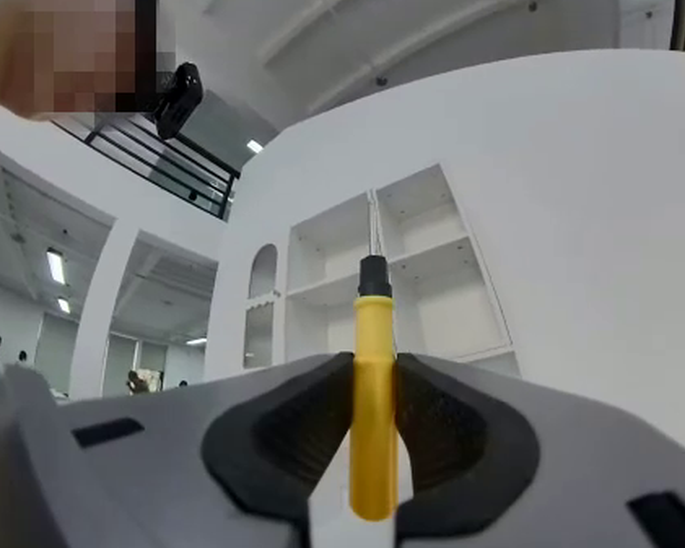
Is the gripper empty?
No, the gripper is holding a tool.
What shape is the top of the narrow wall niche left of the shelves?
The top of the narrow niche is a rounded arch.
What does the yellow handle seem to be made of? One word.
Plastic
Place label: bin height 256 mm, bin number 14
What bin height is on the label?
256 mm
Do you think the point at [305, 238] or the screwdriver at [373, 395] is closer to the camera?
The screwdriver at [373, 395].
